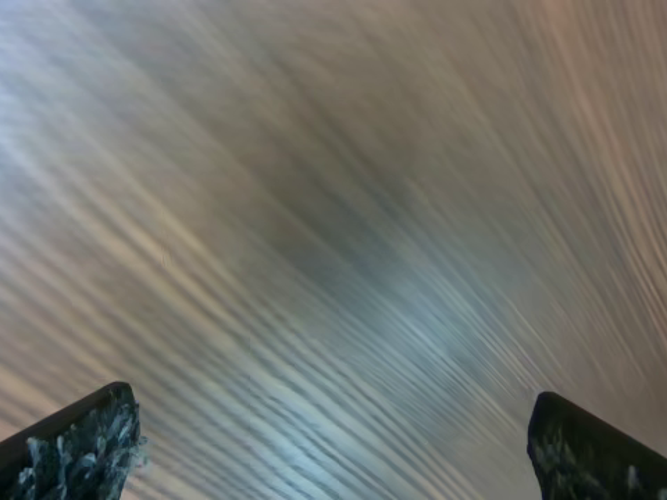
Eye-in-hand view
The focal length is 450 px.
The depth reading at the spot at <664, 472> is 6 cm.
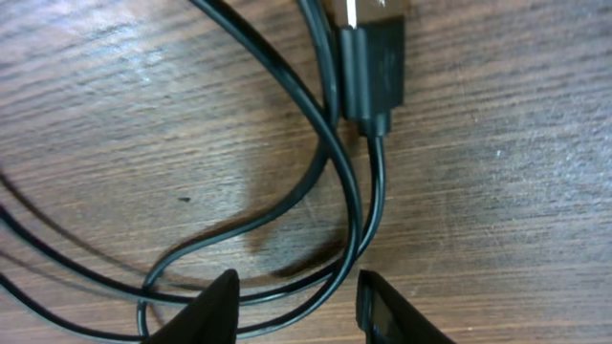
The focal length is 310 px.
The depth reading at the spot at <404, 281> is 10 cm.
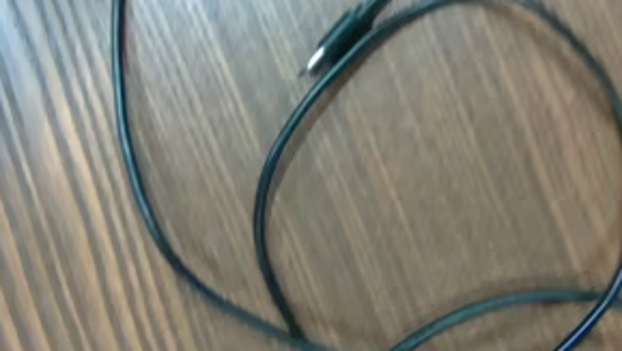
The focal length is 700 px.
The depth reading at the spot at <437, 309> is 22 cm.
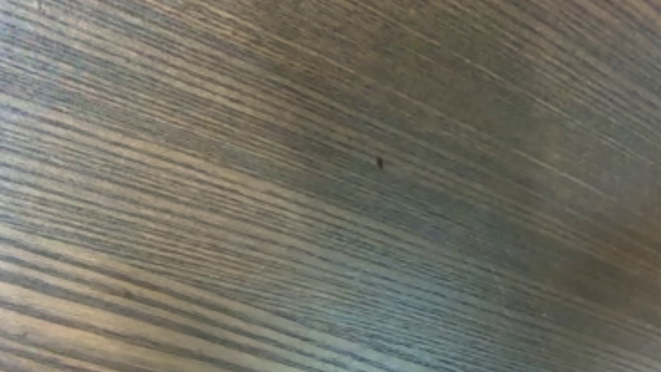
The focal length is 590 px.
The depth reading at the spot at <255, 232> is 16 cm.
